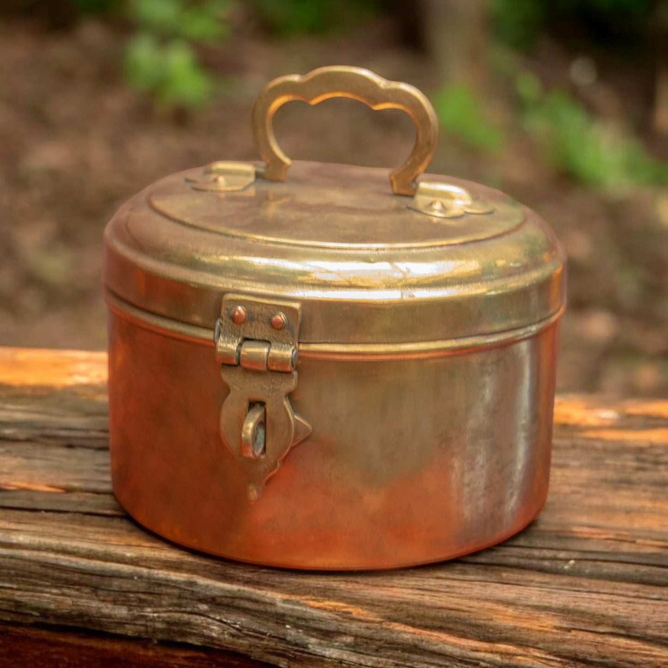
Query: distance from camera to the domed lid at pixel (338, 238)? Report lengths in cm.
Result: 52.6
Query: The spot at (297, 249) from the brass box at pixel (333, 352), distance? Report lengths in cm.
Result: 3.8
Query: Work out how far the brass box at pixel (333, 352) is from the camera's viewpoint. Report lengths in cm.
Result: 51.5
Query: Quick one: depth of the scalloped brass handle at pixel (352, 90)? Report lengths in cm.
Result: 56.0
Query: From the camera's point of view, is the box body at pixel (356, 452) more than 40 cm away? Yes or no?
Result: yes
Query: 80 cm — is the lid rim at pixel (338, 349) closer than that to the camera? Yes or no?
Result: yes
